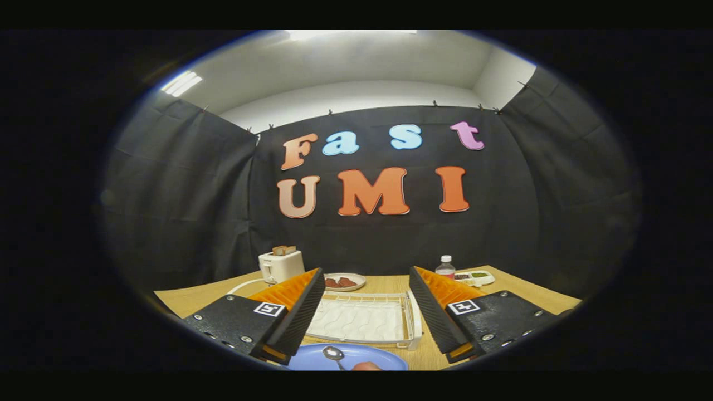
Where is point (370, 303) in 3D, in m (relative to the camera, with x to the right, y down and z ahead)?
(0.028, 0.332, 0.483)

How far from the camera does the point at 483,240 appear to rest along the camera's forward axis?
2.402 feet

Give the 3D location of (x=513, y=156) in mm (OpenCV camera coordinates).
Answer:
(866, -338, 728)

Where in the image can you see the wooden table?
(189, 301)

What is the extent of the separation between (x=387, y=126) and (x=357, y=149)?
8.96 inches

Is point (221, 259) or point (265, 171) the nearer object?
point (221, 259)

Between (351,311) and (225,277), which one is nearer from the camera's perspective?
(351,311)

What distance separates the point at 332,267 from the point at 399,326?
565mm

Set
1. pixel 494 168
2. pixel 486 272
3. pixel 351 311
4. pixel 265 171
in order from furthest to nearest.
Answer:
1. pixel 265 171
2. pixel 494 168
3. pixel 486 272
4. pixel 351 311

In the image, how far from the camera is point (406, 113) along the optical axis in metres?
0.879

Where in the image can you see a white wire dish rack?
[365, 321]

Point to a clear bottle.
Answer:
(445, 267)

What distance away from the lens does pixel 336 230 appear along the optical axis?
87.8 centimetres

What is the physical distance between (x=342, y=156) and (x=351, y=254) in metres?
0.570

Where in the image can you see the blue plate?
(379, 359)

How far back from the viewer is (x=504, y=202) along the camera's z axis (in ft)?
2.378

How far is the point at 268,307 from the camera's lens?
6.6cm

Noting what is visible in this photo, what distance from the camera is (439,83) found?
1.182 meters

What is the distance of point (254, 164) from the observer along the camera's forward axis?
1.025 meters

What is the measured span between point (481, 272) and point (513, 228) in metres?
0.355

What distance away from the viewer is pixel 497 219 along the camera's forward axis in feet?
2.380

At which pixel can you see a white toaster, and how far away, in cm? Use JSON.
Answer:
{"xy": [281, 264], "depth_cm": 59.7}
